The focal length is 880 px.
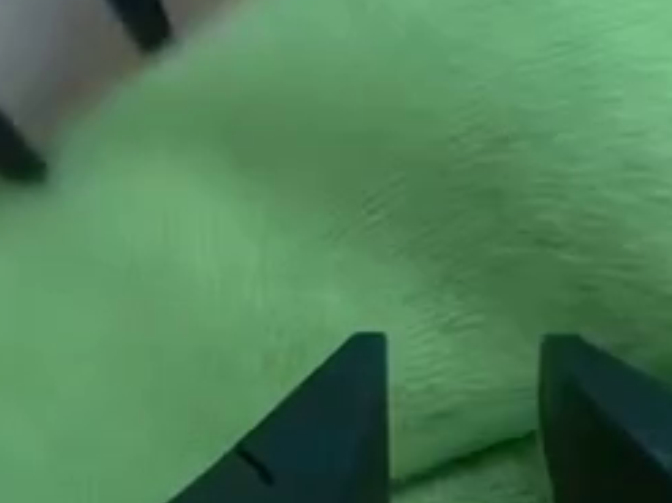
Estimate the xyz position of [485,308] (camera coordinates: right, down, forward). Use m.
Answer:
(0.022, 0.008, 0.129)

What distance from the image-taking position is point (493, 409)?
0.410 ft

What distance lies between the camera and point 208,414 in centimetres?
14.6

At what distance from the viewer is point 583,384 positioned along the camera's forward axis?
9.0 cm

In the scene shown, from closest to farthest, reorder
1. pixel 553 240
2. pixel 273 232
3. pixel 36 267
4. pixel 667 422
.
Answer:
1. pixel 667 422
2. pixel 553 240
3. pixel 273 232
4. pixel 36 267

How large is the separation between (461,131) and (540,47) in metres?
0.017

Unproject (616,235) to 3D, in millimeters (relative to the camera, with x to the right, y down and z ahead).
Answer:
(40, -2, 122)

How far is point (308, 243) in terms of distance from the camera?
14.4 centimetres

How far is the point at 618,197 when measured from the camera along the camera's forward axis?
0.401ft

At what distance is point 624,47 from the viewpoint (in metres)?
0.127

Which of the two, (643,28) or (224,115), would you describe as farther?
(224,115)

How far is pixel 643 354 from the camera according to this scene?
118 millimetres

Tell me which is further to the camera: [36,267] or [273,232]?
[36,267]

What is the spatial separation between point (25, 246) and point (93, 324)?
0.024m

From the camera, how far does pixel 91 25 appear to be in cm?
19.9

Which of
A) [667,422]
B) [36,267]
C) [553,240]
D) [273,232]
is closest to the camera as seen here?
[667,422]

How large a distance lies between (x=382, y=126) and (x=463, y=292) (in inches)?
1.15

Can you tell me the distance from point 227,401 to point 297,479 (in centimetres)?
7.8

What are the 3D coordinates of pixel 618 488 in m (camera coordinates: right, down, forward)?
(0.026, 0.022, 0.081)

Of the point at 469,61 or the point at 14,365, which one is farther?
the point at 14,365

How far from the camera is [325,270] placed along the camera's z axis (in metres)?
0.141

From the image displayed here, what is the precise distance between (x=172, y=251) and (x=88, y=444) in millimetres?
36
